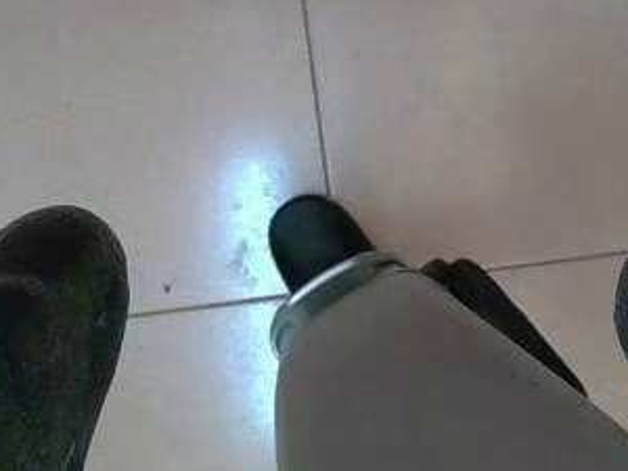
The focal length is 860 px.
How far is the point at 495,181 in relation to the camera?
2.072 ft

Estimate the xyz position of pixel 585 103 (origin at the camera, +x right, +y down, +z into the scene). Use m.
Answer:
(0.201, -0.099, 0.623)

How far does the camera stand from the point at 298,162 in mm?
634

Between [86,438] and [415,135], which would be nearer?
[86,438]

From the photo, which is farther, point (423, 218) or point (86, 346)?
point (423, 218)

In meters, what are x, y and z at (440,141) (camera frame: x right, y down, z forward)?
(0.094, -0.071, 0.629)

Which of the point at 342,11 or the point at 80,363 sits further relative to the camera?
the point at 342,11

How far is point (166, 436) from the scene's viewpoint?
66.9 cm

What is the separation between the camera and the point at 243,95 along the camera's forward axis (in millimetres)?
630

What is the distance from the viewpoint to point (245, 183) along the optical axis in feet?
2.095

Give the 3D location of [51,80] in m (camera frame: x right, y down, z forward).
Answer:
(-0.198, -0.117, 0.630)

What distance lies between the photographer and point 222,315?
0.654m

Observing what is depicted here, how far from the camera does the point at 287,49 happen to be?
24.57 inches

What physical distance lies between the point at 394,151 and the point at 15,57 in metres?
0.293

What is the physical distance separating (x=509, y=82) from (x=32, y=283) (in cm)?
58.1

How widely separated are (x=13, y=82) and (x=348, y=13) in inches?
10.12

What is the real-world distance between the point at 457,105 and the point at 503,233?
0.102 m

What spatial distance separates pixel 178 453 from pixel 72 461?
608mm

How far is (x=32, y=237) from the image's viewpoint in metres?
0.090

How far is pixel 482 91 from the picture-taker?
623 millimetres

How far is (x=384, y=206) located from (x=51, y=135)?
257 millimetres
